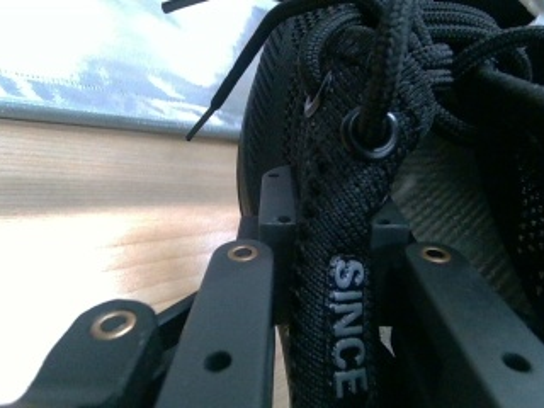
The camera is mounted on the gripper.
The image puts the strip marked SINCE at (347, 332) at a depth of 7 cm.
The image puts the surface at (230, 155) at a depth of 26 cm.
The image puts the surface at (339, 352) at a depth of 7 cm.
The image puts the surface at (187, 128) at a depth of 24 cm.
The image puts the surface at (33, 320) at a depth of 14 cm.
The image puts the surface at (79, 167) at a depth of 18 cm.
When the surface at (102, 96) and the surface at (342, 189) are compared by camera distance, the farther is the surface at (102, 96).
